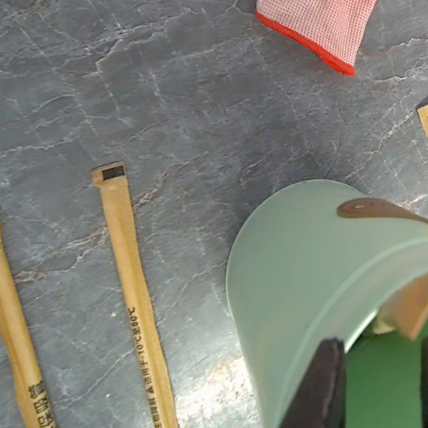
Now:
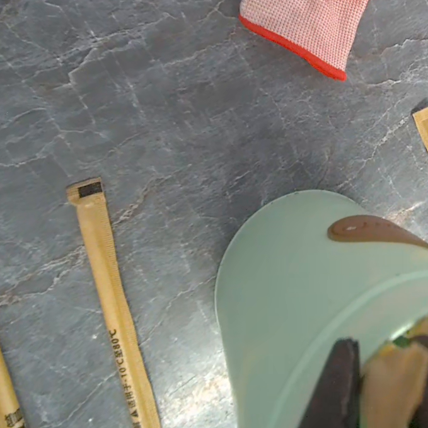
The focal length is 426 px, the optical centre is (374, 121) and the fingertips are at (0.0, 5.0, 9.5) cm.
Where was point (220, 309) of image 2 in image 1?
[232, 292]
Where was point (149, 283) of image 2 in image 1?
[166, 265]
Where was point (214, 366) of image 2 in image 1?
[226, 347]
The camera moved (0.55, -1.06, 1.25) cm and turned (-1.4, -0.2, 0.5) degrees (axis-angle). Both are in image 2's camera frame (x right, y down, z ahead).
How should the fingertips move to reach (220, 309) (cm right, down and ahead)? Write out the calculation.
Same point in image 1: (232, 292)
Lens distortion: small
Corrected for the turn = (232, 292) rotated by (1.4, 0.2, -0.5) degrees = (236, 281)
Parallax in y = 281 - 309 = -28 px
Pixels from centre = 281 - 121 = 160 px
Depth = (focal length × move down - pixels from centre × move ahead) / parallax = (426 × (-1.06) - 160 × 1.25) / (-28) = (-451.56 - 200) / (-28) = -651.56 / (-28) = 23.3 cm
Right of the camera ≈ -8.4 cm
Down from the camera ≈ 9.7 cm
Offset = (right, down, depth) - fingertips = (-8.4, 9.7, 23.3) - (0.0, 5.0, 9.5) = (-8.4, 4.7, 13.8) cm
Between the fingers? no
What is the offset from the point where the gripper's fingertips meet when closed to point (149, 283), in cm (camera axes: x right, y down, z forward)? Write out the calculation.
Same point in image 1: (166, 265)
Lens distortion: small
Corrected for the turn = (166, 265) rotated by (1.4, 0.2, -0.5) degrees = (171, 255)
Parallax in y = 255 - 283 = -28 px
Pixels from centre = 255 - 121 = 134 px
Depth = (focal length × move down - pixels from centre × move ahead) / parallax = (426 × (-1.06) - 134 × 1.25) / (-28) = (-451.56 - 167.5) / (-28) = -619.06 / (-28) = 22.1 cm
Right of the camera ≈ -11.7 cm
Down from the camera ≈ 7.9 cm
Offset = (right, down, depth) - fingertips = (-11.7, 7.9, 22.1) - (0.0, 5.0, 9.5) = (-11.7, 2.9, 12.6) cm
Between the fingers? no
